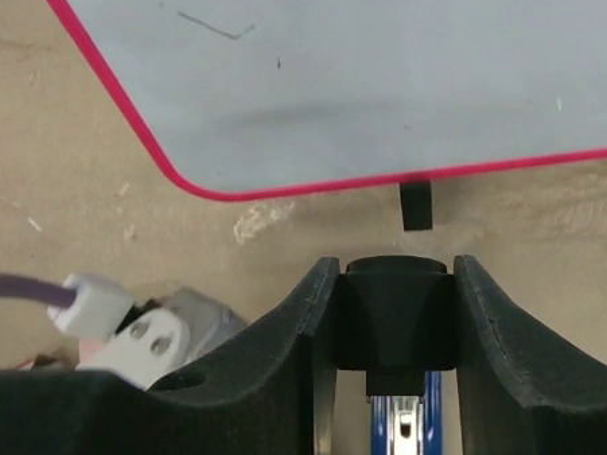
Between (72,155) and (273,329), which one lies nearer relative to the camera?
(273,329)

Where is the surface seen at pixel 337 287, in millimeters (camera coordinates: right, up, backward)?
(7, -12, -122)

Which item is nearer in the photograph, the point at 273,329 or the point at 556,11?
the point at 273,329

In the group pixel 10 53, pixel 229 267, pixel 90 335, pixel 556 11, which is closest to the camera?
pixel 556 11

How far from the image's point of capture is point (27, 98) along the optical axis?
1.043 feet

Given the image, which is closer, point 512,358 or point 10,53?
point 512,358

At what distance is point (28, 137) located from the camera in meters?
0.319

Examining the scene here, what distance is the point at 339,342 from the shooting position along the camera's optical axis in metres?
0.091

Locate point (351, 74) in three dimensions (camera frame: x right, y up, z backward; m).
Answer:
(0.017, 0.053, -0.201)

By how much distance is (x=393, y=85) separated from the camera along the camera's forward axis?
0.666 feet

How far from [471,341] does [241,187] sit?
0.576 ft

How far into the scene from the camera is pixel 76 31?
0.194 metres

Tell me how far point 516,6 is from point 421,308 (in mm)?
110

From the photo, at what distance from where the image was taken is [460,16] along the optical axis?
0.586ft

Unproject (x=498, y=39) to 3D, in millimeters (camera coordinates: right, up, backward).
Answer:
(65, 62, -184)

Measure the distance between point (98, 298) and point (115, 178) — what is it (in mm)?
120

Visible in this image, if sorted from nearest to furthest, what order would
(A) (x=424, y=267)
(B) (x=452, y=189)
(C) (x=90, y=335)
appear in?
1. (A) (x=424, y=267)
2. (C) (x=90, y=335)
3. (B) (x=452, y=189)

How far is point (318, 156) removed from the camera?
0.235 meters

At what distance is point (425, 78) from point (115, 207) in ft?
0.589

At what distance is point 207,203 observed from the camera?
298 millimetres

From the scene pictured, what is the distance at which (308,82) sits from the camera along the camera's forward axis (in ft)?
0.671

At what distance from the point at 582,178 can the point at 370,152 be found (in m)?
0.104

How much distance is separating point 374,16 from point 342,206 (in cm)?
11.5
